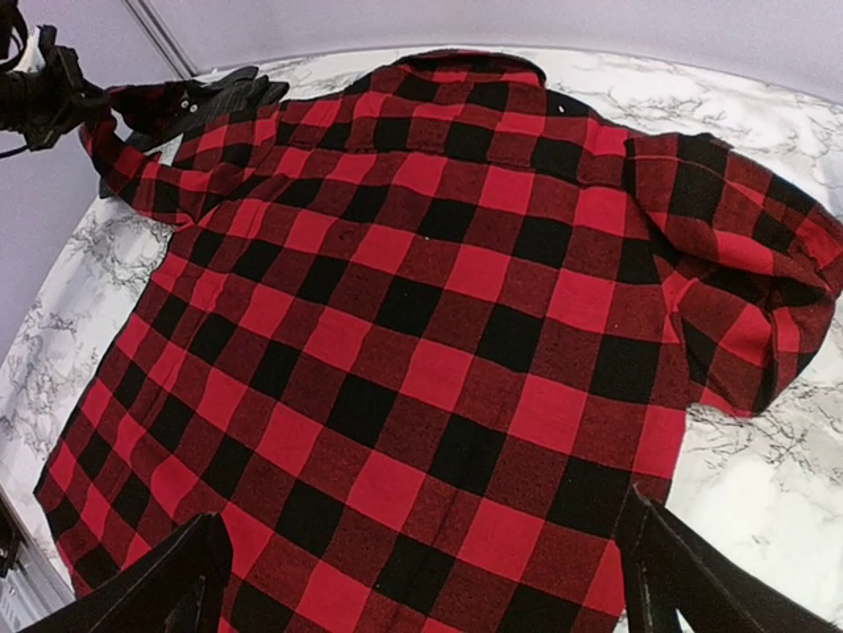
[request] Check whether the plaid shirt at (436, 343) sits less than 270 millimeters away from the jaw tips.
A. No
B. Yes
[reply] B
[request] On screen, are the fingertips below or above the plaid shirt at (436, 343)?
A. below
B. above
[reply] A
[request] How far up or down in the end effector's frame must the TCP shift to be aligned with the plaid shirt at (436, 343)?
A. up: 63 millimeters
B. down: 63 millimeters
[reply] B
